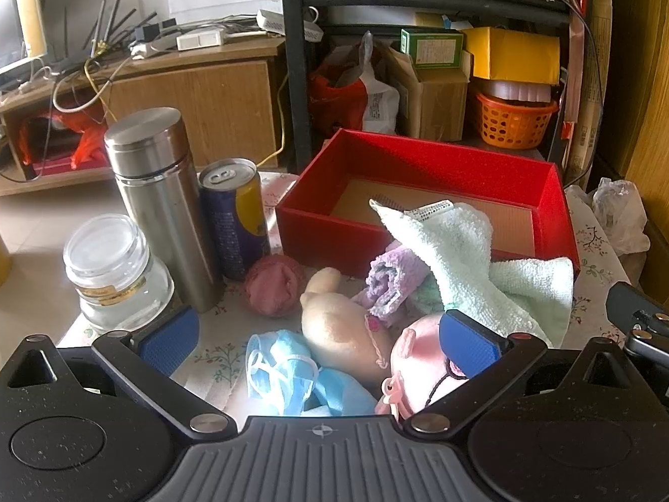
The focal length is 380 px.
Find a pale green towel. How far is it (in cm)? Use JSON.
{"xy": [469, 269], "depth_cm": 19.6}
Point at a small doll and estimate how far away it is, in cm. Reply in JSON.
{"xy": [363, 339], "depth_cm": 22.8}
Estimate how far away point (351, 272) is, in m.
0.37
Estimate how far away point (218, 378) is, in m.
0.28
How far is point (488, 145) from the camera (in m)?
0.83
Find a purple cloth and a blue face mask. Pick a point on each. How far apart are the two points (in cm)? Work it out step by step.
Purple cloth: pixel (391, 281), depth ≈ 21.6 cm
Blue face mask: pixel (290, 377), depth ≈ 20.0 cm
Difference in the image plane ≈ 7.8 cm
Depth difference = 21.6 − 20.0 = 1.6 cm
Distance = √(difference in the image plane² + depth difference²) = √(7.8² + 1.6²) = 8.0 cm
